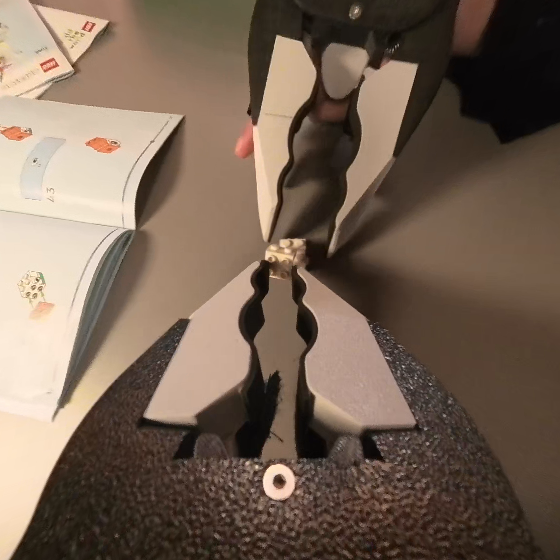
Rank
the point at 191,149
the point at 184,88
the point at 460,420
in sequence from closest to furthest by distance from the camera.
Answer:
1. the point at 460,420
2. the point at 191,149
3. the point at 184,88

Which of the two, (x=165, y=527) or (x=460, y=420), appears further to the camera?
(x=460, y=420)

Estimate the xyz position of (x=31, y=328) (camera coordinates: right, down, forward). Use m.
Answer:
(-0.148, 0.029, 0.157)

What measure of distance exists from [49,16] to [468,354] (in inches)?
20.06

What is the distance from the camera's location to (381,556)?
3.9 cm

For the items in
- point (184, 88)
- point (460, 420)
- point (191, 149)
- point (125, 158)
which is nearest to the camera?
point (460, 420)

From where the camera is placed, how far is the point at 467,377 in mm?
151

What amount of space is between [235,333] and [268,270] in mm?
57

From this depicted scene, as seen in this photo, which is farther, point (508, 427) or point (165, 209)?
point (165, 209)

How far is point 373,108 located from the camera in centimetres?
14.4

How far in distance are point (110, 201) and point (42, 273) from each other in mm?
65

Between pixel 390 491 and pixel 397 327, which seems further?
pixel 397 327

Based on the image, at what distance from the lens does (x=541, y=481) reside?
13.0cm

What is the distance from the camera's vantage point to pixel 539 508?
0.12 metres

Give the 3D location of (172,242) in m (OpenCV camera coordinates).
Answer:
(-0.077, -0.026, 0.192)

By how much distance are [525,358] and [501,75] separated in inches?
8.68

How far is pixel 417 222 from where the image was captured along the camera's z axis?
0.19 metres

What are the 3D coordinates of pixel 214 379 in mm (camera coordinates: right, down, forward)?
(-18, 27, 72)

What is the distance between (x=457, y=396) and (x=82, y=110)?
0.36 m

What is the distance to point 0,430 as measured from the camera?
14.4cm

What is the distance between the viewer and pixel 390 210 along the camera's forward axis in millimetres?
198

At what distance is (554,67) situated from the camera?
0.692 feet
